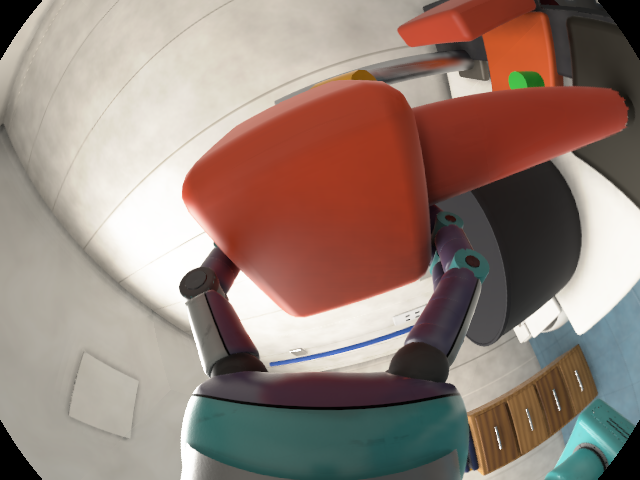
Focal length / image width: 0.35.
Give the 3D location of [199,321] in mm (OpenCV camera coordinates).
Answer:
(-40, 27, 62)

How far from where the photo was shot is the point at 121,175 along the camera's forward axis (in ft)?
1.779

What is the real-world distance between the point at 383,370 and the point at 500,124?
7.284 feet

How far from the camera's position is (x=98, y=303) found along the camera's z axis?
728 millimetres

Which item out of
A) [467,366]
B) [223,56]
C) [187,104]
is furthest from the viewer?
[467,366]

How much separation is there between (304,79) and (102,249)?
1.197 metres

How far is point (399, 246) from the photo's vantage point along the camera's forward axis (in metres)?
0.076

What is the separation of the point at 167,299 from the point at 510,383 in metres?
2.709

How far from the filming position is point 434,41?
0.574 ft

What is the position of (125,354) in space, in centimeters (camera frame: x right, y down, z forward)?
(-108.1, 63.7, 76.9)

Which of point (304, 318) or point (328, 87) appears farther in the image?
point (304, 318)

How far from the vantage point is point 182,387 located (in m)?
1.027

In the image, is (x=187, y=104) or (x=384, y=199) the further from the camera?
(x=187, y=104)

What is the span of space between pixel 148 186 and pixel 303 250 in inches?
32.00

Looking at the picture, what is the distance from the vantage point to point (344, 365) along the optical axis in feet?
6.373

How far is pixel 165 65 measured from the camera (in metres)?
0.363

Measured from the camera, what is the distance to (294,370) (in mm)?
1931

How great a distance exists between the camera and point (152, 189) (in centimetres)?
60.5

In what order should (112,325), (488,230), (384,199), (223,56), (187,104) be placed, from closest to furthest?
(384,199)
(488,230)
(223,56)
(187,104)
(112,325)

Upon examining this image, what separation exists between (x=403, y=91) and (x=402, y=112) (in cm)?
62.7

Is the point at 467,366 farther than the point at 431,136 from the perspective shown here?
Yes

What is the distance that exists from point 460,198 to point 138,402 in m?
1.607

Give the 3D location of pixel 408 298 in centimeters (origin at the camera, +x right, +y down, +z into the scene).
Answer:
(51.6, 34.1, 118.9)
